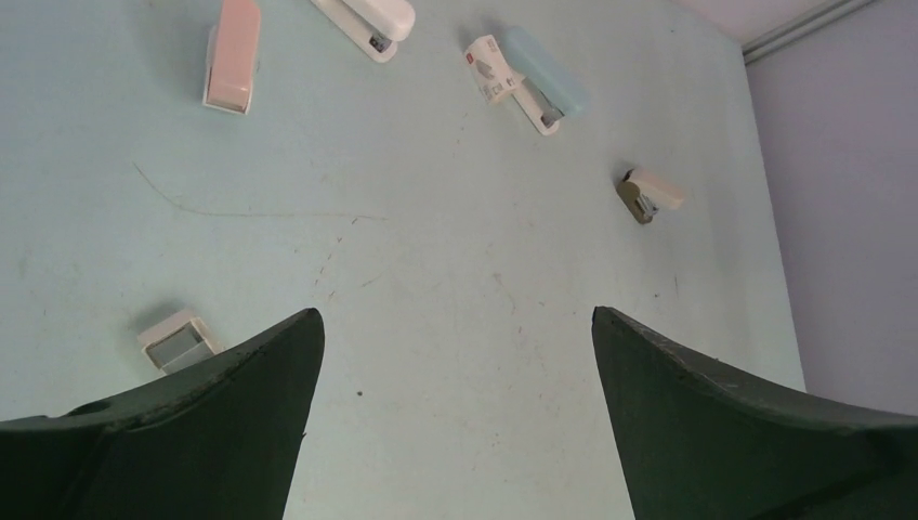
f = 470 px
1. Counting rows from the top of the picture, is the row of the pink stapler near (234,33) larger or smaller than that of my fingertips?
Smaller
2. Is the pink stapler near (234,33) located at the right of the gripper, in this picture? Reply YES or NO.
NO
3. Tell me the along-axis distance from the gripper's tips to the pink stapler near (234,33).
About 0.199 m
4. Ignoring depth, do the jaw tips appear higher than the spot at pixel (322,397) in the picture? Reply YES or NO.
YES
